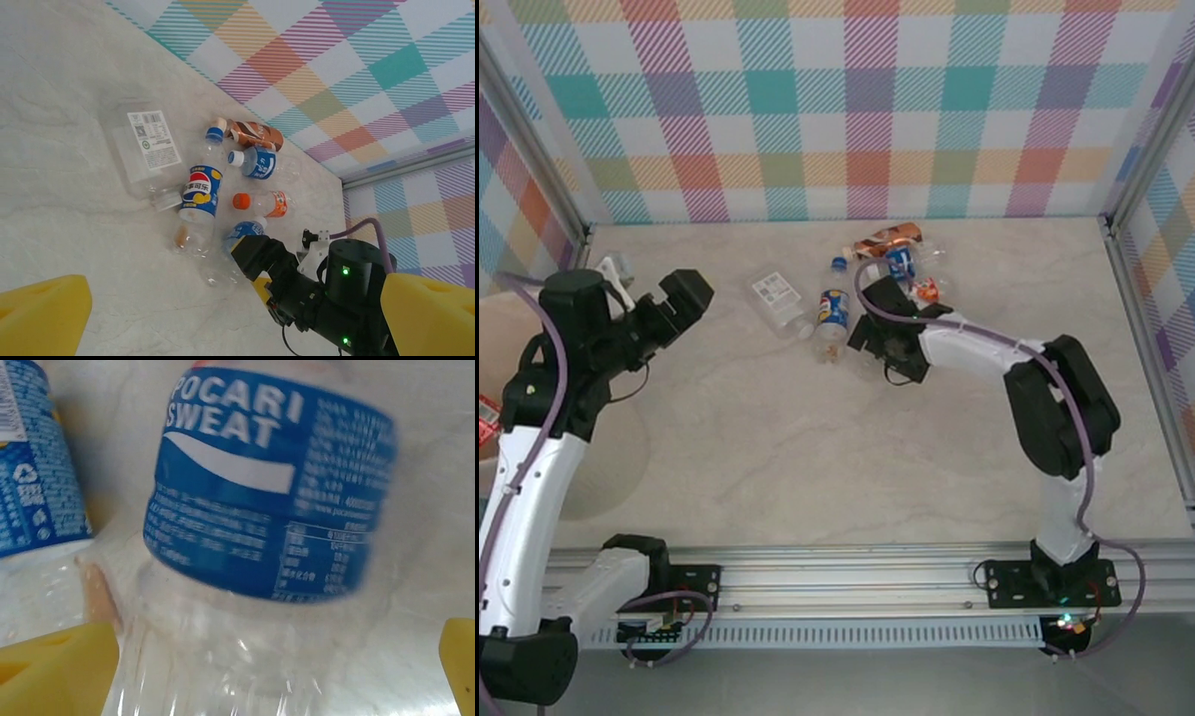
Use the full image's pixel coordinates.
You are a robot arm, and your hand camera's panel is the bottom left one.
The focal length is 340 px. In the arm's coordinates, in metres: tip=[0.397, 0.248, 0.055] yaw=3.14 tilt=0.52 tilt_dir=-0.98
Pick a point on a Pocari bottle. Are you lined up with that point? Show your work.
Pocari bottle: pixel (268, 487)
Where the gripper would land: (309, 596)
Offset right in the image ≈ 0.006 m (measured parallel to the ground, though from here the point appears left of the landing spot)
Offset up in the image ≈ 0.041 m
Image right, in the arm's axes = (cos(yaw), sin(yaw)) = (cos(3.14), sin(3.14)) = (-1.000, 0.002)
Image up, in the arm's axes = (-sin(yaw), cos(yaw)) = (-0.002, -1.000)
Move = offset right * image right + offset up * image up = 0.006 * (-1.000, 0.002) + 0.041 * (-0.002, -1.000) = (-0.006, -0.041) m
New position = tip + move = (0.397, 0.248) + (-0.006, -0.041) = (0.391, 0.207) m
Length of the move = sqrt((-0.006)^2 + (-0.041)^2) = 0.041 m
Lined up (within 0.02 m)? 0.041 >= 0.02, so no
